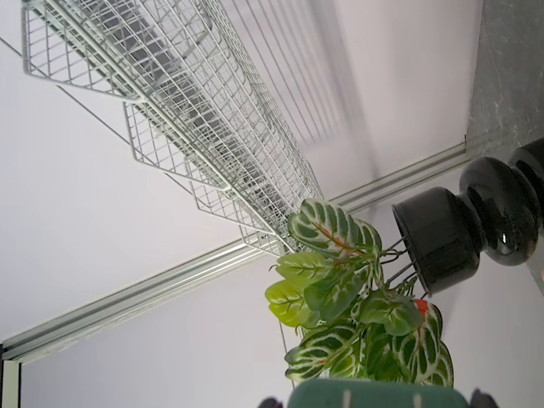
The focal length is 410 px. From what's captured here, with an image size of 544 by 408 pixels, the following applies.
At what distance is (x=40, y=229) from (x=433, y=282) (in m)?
0.563

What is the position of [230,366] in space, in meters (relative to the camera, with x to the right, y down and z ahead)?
(-0.065, 0.272, 0.782)

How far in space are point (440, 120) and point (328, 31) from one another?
284mm

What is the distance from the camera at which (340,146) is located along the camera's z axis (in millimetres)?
659

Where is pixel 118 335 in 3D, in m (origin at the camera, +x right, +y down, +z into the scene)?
(-0.284, 0.239, 0.905)

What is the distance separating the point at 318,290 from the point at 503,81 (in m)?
0.329

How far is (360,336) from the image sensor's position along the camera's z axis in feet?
1.079

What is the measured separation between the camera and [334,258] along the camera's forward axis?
0.350 meters

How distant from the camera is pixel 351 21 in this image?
0.467 meters

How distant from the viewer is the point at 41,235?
68.4 cm

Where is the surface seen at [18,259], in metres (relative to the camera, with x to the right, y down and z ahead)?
(-0.363, 0.076, 0.723)

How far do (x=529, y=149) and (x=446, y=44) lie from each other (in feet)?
0.753

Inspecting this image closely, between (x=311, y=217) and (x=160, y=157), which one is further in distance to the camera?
(x=160, y=157)

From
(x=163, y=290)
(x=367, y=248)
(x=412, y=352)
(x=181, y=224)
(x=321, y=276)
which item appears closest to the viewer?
(x=412, y=352)

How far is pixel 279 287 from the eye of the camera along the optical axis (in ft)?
1.132

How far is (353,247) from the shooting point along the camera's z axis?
359mm

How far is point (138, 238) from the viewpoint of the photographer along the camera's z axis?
2.456 ft

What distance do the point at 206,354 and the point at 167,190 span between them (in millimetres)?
321

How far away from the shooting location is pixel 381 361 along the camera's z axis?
313 millimetres

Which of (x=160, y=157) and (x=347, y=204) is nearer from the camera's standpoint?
(x=160, y=157)

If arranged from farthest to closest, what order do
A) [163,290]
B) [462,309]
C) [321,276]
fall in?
[163,290]
[462,309]
[321,276]

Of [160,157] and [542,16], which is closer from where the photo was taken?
[542,16]

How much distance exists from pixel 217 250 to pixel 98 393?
1.073ft
